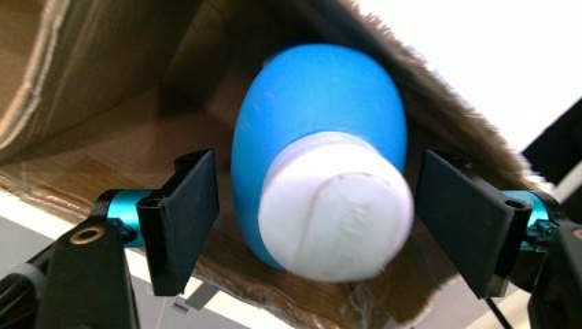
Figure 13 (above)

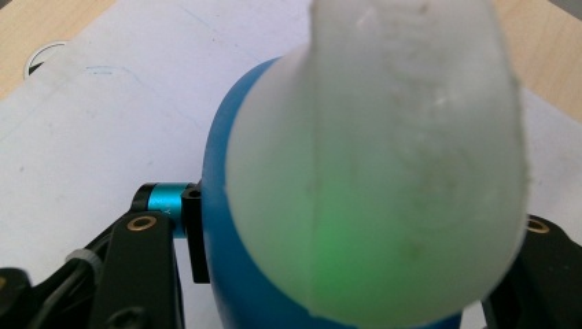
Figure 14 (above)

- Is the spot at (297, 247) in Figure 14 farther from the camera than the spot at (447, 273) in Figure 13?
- nope
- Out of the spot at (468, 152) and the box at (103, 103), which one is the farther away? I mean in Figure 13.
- the box at (103, 103)
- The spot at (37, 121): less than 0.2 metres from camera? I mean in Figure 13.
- yep
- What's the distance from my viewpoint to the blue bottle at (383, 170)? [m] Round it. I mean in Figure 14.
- approximately 0.07 metres
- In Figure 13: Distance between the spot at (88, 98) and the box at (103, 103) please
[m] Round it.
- approximately 0.03 metres
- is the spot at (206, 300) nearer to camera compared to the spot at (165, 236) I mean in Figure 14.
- nope
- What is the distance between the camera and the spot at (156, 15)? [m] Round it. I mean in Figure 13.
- approximately 0.14 metres
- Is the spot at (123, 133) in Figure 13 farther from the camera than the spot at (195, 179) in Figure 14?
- nope
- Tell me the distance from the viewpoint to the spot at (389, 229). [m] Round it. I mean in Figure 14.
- approximately 0.07 metres
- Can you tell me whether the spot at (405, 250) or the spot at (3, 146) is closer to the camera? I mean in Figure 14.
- the spot at (405, 250)
